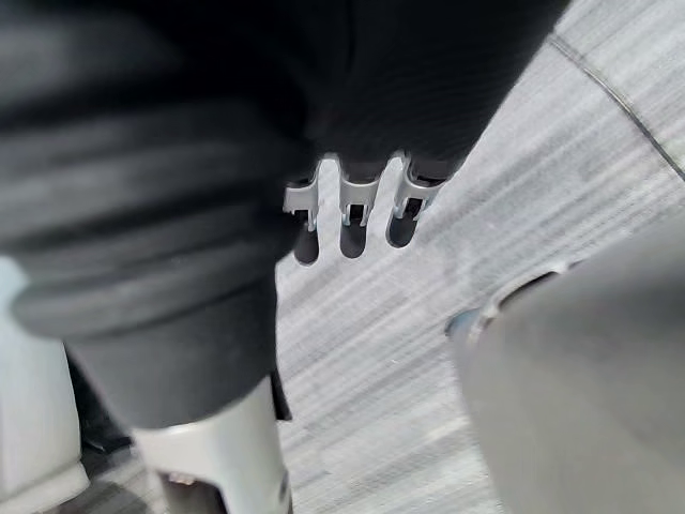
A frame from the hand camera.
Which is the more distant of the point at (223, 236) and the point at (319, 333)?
the point at (319, 333)
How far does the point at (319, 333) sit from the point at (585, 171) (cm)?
around 51 cm
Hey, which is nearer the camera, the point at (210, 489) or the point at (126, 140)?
the point at (126, 140)
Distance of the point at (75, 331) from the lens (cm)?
around 5 cm
